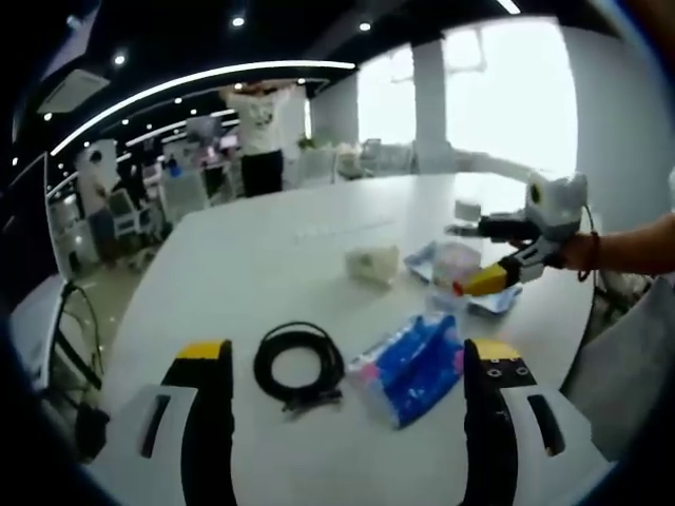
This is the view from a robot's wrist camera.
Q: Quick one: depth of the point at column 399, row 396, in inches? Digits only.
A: 7.2
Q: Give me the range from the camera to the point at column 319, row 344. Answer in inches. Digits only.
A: 10.1
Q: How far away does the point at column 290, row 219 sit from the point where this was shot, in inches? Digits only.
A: 26.9
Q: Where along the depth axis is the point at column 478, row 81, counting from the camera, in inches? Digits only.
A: 65.2
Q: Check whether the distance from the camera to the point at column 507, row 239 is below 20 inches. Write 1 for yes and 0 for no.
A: 1
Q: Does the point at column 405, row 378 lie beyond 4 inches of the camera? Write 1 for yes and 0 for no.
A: 1
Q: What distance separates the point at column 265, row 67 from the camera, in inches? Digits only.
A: 130.1
